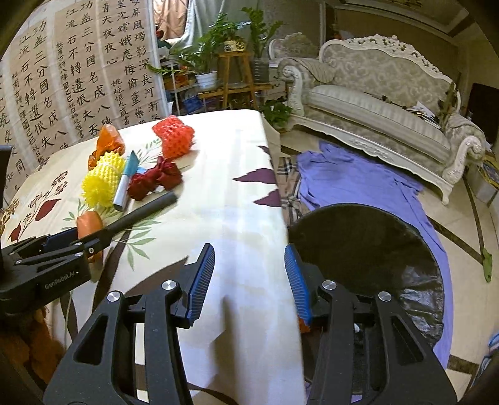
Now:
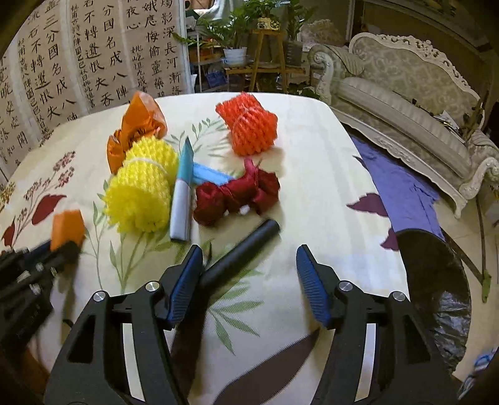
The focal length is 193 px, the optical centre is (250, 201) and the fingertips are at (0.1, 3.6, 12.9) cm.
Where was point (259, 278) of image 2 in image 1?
[157, 225]
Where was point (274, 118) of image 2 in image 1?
[189, 130]
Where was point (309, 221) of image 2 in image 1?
[201, 191]
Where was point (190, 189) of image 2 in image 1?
[130, 180]
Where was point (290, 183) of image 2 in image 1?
[196, 170]
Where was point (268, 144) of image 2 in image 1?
[184, 148]
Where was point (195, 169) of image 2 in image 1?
[138, 170]
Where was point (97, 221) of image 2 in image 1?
[80, 208]
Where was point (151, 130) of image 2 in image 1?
[114, 149]
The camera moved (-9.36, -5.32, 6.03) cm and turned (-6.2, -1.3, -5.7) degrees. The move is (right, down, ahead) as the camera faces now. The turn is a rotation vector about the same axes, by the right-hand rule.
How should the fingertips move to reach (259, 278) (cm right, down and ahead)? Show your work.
Same point in image 1: (157, 225)
Lens distortion: too large to triangulate
Depth ~ 11.5 cm
Right of the camera ~ 0.6 cm
Down from the camera ~ 4.9 cm
From the fingertips = (right, down, depth) - fingertips = (0.6, 4.9, 11.5) - (0.1, 3.6, 12.9) = (0.5, 1.3, -1.4) cm
Would the fingertips close on that exact spot? yes
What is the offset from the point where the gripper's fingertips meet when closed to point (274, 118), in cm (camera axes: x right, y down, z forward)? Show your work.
Same point in image 1: (189, 130)
Lens distortion: too large to triangulate
Depth ~ 17.6 cm
Right of the camera ~ 2.4 cm
Down from the camera ~ -8.1 cm
From the fingertips = (right, down, depth) - fingertips = (2.4, -8.1, 17.6) - (0.1, 3.6, 12.9) = (2.3, -11.7, 4.7) cm
Would the fingertips close on that exact spot? no
